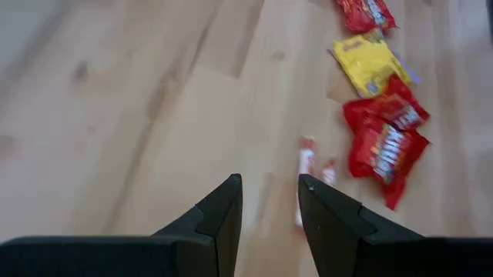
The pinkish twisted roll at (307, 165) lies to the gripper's right.
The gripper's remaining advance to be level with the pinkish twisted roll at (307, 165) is 9.5 cm.
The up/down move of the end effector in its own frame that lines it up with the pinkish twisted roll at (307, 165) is 3.6 cm down.
